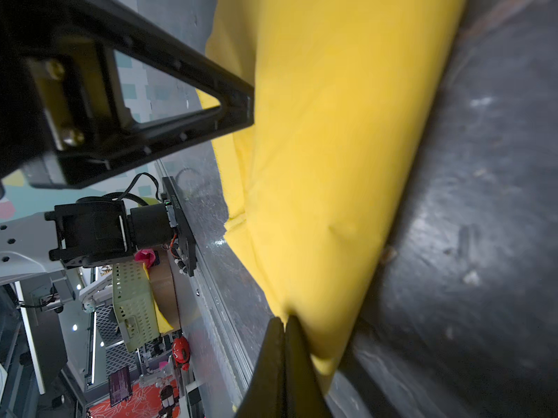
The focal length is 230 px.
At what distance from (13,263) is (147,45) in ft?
1.089

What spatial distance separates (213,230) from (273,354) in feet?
0.523

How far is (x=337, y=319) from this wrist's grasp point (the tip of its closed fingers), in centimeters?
3.0

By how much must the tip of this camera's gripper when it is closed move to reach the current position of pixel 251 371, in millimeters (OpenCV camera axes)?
(-23, 76, 98)

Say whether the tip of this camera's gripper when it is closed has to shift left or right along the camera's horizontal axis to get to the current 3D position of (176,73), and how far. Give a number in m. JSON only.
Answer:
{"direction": "left", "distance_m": 0.039}

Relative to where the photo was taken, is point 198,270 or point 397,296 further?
point 198,270

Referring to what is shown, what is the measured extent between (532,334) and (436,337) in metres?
0.019

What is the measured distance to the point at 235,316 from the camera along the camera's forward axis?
0.208 metres

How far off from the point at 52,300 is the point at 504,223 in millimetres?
1062

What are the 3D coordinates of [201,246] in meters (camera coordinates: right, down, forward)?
(-0.092, 0.041, 0.282)

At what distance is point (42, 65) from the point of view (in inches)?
2.86

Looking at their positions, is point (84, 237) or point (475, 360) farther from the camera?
point (84, 237)

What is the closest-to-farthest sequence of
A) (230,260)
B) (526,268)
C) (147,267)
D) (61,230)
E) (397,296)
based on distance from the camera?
(526,268) < (397,296) < (230,260) < (61,230) < (147,267)

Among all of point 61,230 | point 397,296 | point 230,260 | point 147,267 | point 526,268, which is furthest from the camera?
point 147,267

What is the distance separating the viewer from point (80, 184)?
9.3 centimetres

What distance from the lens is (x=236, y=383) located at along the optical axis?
24.3cm

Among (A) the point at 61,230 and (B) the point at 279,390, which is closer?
(B) the point at 279,390

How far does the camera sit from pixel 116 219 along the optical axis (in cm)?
32.4

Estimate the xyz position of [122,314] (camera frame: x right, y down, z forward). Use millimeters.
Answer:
(-404, 256, 626)

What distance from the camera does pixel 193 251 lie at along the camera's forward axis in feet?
1.083

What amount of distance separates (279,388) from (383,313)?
0.036m

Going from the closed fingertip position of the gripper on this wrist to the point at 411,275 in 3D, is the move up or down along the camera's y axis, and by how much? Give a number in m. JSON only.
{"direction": "up", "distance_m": 0.031}

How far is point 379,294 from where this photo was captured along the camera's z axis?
68 millimetres

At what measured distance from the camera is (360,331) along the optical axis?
3.08 inches

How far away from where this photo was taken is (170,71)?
0.085 metres

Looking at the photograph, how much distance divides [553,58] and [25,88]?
0.126 metres

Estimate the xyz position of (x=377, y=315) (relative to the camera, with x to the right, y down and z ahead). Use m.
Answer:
(0.030, 0.030, 0.071)
